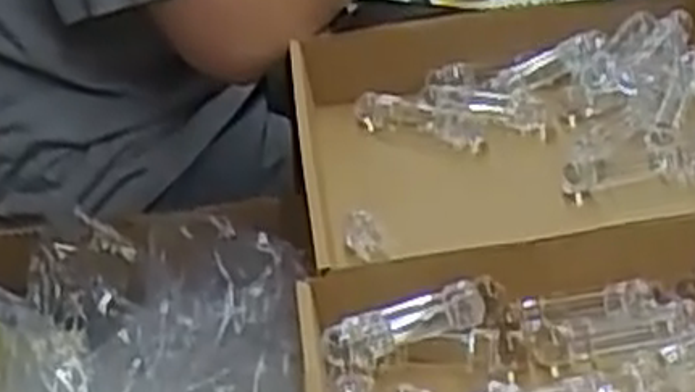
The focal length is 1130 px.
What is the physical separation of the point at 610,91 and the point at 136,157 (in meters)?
0.464

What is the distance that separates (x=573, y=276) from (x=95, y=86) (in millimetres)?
553

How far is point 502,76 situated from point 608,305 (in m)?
0.246

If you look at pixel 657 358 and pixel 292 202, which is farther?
pixel 292 202

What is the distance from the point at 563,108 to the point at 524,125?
2.9 centimetres

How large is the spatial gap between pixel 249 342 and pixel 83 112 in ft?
1.111

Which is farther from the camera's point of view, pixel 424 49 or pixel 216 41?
pixel 216 41

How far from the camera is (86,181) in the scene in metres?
1.060

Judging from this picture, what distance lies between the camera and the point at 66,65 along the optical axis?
0.997 metres

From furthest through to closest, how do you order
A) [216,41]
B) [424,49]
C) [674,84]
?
[216,41]
[424,49]
[674,84]

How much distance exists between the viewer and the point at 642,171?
685mm

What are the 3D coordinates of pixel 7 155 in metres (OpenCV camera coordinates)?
(-0.306, -0.036, 1.057)

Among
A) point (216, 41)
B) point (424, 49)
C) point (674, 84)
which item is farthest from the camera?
point (216, 41)

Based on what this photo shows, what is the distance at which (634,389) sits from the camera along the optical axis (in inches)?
20.84

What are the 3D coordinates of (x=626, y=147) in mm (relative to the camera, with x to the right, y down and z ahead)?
(178, -31, 711)

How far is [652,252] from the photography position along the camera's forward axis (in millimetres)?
585

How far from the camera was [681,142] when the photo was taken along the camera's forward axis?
692 millimetres

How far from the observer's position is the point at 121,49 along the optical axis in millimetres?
972

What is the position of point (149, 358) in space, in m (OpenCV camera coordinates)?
(-0.132, 0.109, 0.774)

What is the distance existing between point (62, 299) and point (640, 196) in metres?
0.428

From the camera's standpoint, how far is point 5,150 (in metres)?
1.053

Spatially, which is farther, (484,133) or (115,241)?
(115,241)

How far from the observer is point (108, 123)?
1026mm
